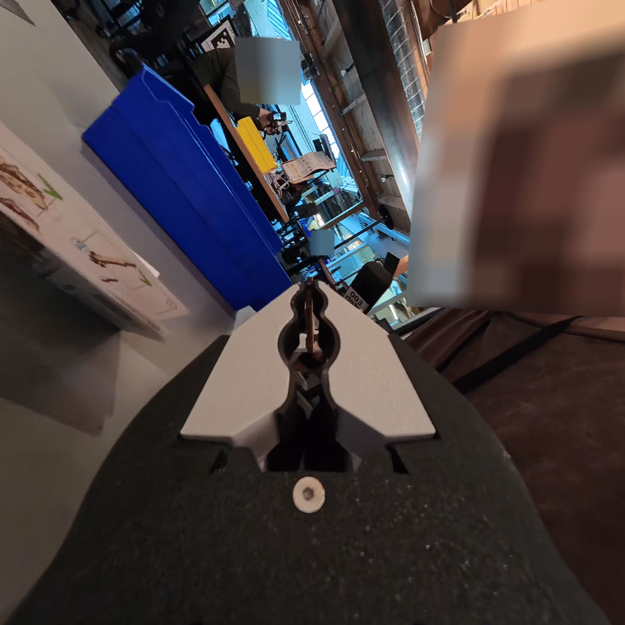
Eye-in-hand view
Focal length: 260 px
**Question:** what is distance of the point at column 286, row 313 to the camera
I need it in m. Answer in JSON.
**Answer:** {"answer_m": 0.11}

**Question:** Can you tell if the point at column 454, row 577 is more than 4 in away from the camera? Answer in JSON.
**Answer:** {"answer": false}

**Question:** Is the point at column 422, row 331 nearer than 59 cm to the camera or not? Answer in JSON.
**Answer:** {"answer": true}

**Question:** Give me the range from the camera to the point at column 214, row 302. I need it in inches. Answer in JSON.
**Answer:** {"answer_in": 14}

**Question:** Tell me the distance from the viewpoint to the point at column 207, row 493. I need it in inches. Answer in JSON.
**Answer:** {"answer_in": 2}

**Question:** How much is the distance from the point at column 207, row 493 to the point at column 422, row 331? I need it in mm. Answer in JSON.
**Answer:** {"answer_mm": 382}

